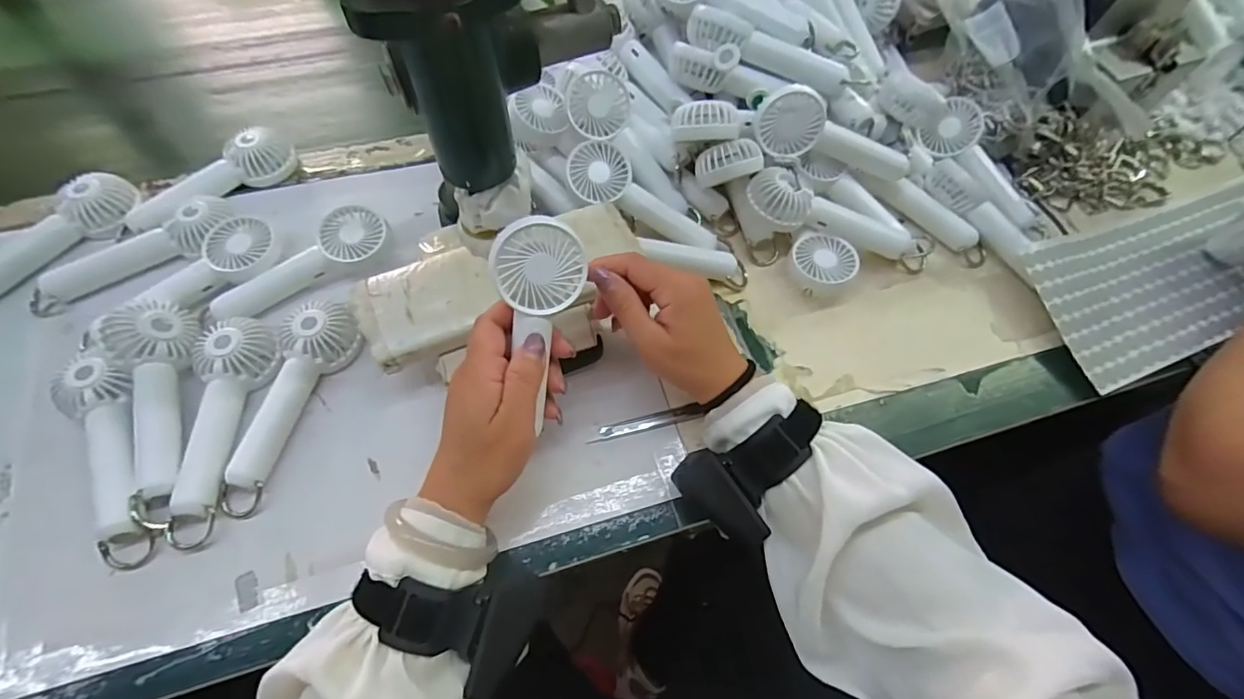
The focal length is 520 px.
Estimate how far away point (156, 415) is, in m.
0.357
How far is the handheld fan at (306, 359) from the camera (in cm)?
38.7
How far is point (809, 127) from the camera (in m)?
0.438
